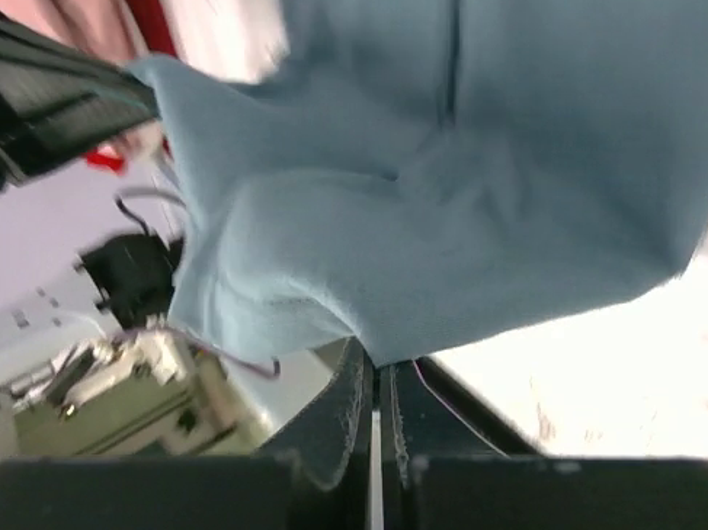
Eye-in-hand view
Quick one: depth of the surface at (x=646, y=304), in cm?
Around 21.1 centimetres
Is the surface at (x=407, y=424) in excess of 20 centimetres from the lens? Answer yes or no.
No
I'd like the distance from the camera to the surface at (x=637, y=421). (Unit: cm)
Around 24.3 centimetres
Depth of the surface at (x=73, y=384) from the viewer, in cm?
Around 144.8 centimetres
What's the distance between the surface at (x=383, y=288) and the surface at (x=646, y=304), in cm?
Around 11.4 centimetres
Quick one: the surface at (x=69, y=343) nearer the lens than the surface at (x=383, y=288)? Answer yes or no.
No
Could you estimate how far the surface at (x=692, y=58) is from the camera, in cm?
Around 15.4 centimetres
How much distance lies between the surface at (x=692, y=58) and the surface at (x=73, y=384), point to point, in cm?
Around 156.0 centimetres
